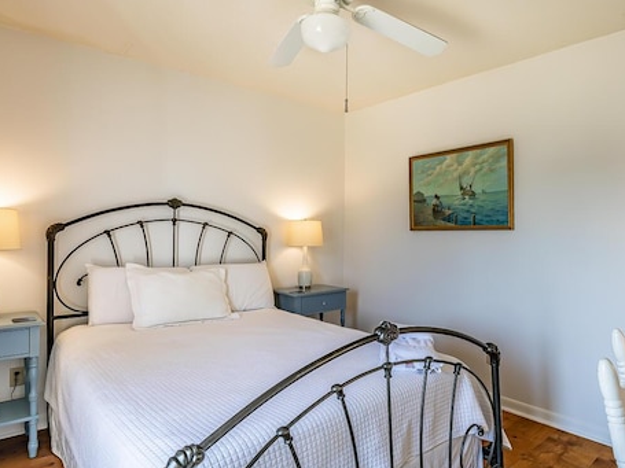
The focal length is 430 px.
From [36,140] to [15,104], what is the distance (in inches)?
8.9

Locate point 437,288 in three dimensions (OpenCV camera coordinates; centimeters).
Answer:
(102, 44, 344)

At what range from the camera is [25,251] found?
278 cm

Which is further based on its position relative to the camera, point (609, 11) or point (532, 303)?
point (532, 303)

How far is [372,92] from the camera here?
3.65 m

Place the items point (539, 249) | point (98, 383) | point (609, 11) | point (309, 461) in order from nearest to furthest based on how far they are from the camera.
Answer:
point (309, 461) < point (98, 383) < point (609, 11) < point (539, 249)

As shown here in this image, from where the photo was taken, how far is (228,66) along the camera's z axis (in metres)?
3.18

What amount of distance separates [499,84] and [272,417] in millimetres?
2738

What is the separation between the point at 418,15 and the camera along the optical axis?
91.0 inches

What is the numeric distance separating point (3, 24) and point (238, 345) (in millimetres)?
2351

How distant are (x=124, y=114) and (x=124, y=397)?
2146 mm

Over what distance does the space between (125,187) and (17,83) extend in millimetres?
854

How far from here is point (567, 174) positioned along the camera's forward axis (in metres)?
2.65

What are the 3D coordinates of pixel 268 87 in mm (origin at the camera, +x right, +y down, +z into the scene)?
(-358, -1232, 3607)

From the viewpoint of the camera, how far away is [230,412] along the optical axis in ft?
4.74

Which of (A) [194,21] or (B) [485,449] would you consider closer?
(B) [485,449]

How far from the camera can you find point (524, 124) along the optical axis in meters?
2.86

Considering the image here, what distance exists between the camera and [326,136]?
4.21 m

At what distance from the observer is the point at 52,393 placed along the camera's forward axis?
247 centimetres

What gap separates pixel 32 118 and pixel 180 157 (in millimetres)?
927

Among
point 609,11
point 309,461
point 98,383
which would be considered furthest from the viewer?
point 609,11

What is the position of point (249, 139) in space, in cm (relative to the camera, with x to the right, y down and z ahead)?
(-53, -81, 369)
